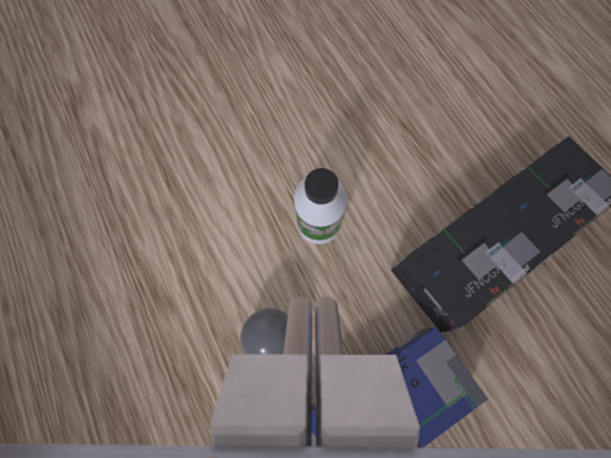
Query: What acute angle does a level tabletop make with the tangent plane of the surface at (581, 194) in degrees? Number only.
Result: 0
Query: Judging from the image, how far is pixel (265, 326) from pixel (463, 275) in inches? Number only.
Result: 7.6
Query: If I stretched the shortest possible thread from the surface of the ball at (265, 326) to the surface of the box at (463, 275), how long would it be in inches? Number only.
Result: 4.7
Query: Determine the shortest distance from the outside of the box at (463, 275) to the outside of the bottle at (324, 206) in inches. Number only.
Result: 2.8
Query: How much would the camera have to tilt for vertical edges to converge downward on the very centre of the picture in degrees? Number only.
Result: 17
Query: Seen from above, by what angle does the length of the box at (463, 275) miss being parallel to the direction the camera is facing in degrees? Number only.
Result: 57
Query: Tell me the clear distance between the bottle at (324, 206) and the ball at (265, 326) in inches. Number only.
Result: 3.3
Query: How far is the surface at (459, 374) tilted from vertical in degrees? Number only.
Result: 90
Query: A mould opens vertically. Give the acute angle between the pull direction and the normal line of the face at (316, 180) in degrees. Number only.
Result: 0
